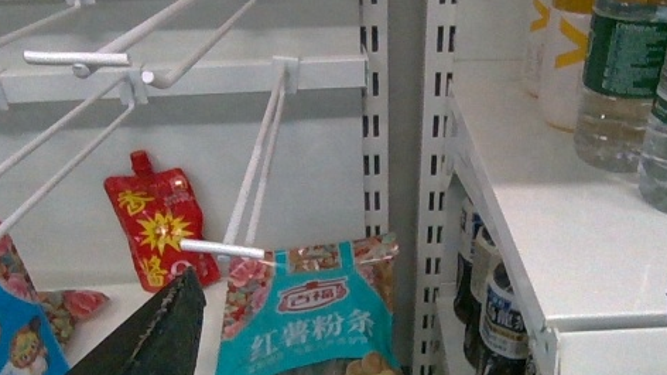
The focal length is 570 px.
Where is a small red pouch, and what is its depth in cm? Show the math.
Pixel: (160, 212)
Edges: (125, 235), (198, 208)
Size in pixels = sqrt((198 - 125)^2 + (235 - 208)^2) = 78 px
Physical size: about 8.7 cm
Distance = focal length * physical size / size in pixels = 570 * 8.7 / 78 = 63.6 cm
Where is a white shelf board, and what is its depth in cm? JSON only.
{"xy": [589, 254], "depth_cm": 34.8}
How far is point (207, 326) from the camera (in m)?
0.62
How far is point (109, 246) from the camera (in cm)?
66.3
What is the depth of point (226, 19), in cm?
53.7
